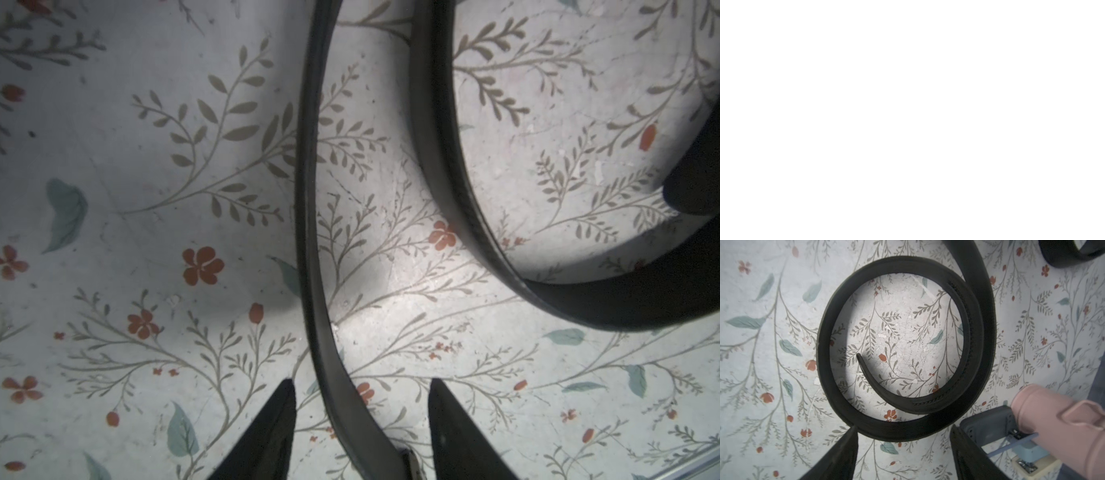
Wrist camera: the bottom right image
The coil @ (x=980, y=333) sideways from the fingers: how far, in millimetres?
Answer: 93 millimetres right
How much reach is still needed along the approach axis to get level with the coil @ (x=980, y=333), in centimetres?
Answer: 10.5 centimetres
